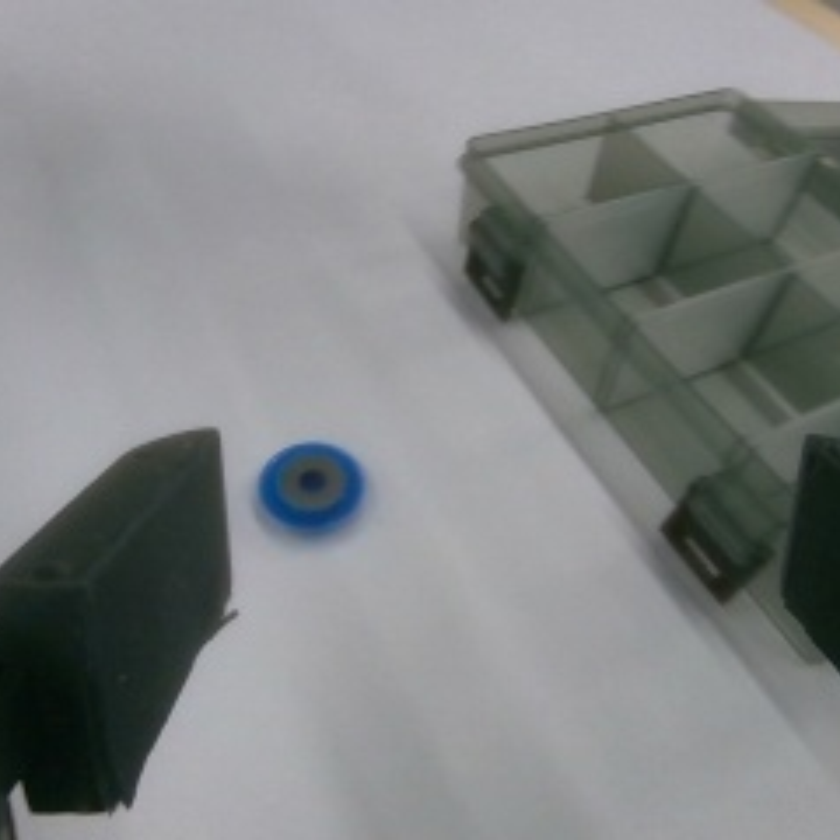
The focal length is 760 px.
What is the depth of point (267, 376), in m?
0.241
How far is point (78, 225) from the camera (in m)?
0.276
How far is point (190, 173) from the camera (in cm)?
30.3
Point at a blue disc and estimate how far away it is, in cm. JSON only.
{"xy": [309, 484], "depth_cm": 21.1}
